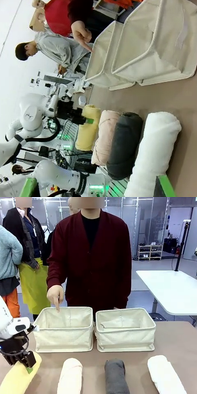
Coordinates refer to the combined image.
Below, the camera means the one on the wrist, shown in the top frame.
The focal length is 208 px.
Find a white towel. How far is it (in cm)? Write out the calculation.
Position in the image: (152, 152)
Opposite edges: (137, 153), (168, 163)
Size in pixels = √((168 − 137)² + (163 − 153)²) = 33 px
Actual size ≈ 7.3 cm
Distance = focal length × actual size ÷ size in pixels = 208 × 7.3 ÷ 33 = 46.0 cm
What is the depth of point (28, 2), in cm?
437.7
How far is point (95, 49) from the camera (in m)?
0.949
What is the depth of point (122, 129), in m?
0.607
